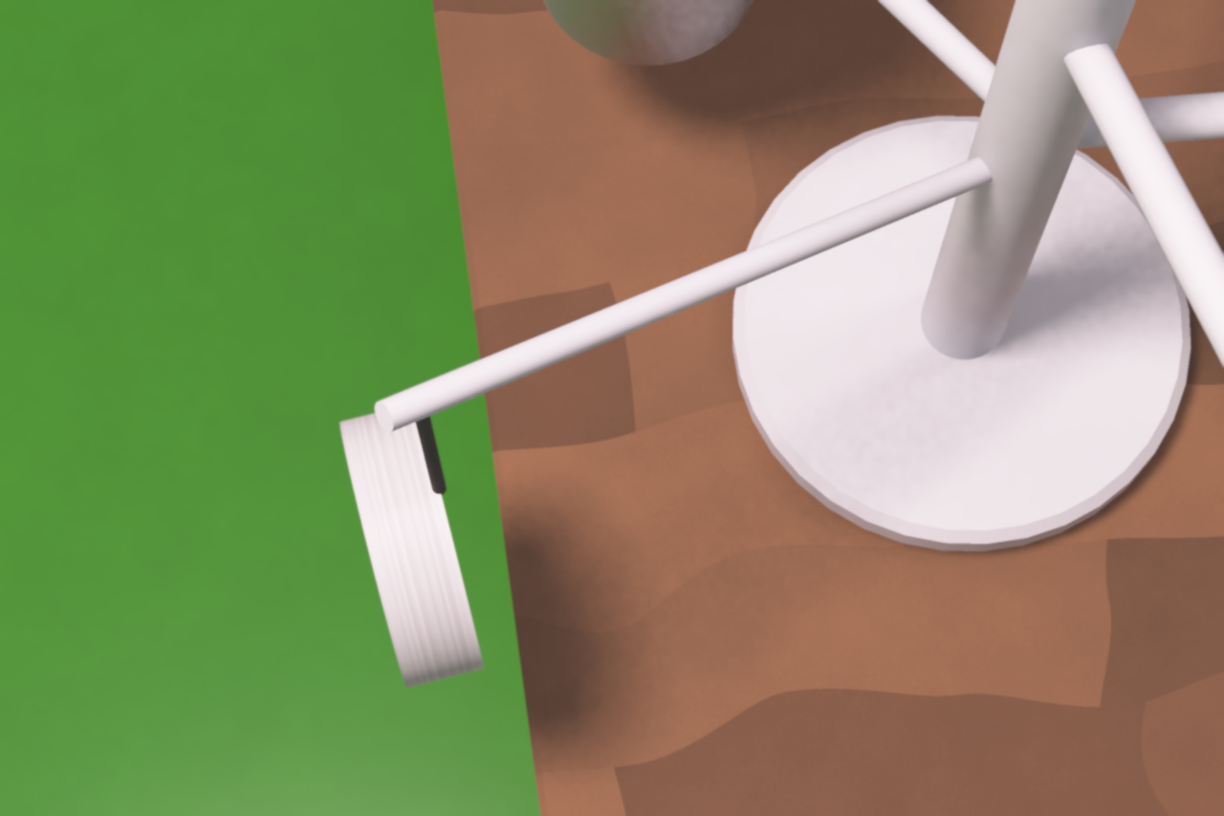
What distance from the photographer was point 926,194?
1.985 feet

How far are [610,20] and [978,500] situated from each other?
16.9 centimetres

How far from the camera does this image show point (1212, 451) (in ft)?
2.412

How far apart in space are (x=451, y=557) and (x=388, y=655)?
2.948 ft

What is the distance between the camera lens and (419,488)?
0.594 m

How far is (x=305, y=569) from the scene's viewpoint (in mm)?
1496

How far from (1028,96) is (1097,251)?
177 millimetres

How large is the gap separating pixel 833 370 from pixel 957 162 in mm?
74

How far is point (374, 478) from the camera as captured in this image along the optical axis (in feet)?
1.954

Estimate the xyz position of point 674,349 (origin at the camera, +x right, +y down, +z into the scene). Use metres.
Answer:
(0.018, -0.017, 0.746)

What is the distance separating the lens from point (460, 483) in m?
1.512

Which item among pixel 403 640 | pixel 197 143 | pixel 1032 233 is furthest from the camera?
pixel 197 143

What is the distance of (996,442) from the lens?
72.2cm

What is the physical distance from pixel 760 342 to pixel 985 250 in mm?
96

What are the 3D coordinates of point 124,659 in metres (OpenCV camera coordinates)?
(-0.278, 0.144, 1.479)

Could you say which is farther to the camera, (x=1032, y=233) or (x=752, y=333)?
(x=752, y=333)

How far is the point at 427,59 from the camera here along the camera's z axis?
159.9 centimetres

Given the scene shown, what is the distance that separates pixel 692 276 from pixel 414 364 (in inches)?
38.32

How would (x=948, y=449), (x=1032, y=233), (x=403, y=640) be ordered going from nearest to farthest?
(x=403, y=640), (x=1032, y=233), (x=948, y=449)

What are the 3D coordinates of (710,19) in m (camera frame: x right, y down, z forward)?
(0.025, -0.101, 0.671)

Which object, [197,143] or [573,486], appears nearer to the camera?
[573,486]

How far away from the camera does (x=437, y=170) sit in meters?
1.575
